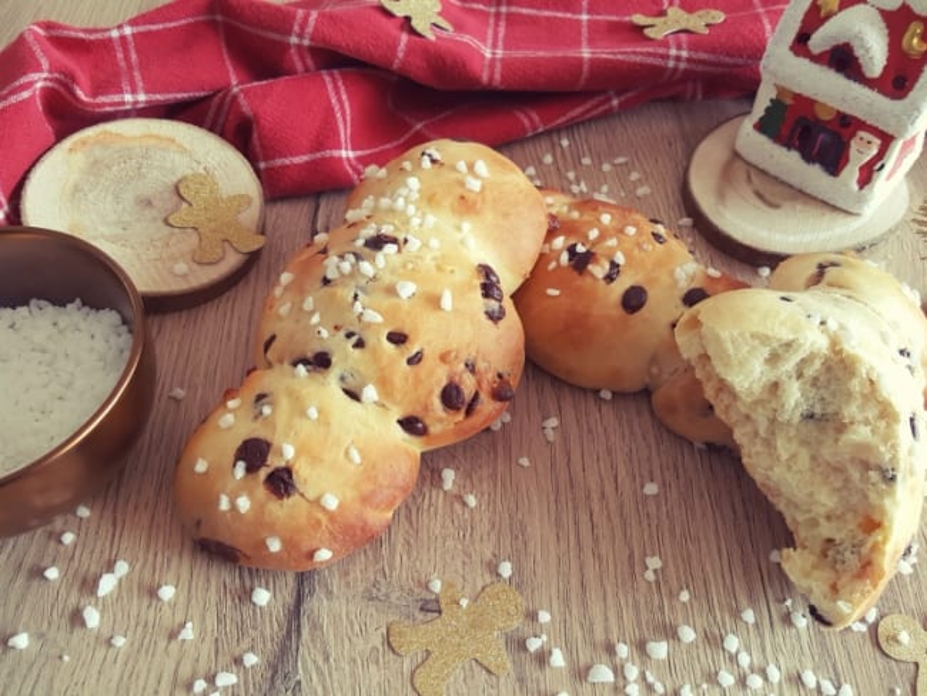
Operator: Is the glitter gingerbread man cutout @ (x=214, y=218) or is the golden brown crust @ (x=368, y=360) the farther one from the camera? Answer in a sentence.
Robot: That would be the glitter gingerbread man cutout.
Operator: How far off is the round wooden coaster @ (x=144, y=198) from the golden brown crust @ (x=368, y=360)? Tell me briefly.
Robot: Approximately 145 millimetres.
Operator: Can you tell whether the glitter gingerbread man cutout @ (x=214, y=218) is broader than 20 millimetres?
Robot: Yep
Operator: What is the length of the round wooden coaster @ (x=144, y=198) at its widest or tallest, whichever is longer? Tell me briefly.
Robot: Around 95 millimetres, longest side.
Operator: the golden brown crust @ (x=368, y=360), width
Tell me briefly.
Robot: Just about 85 millimetres.
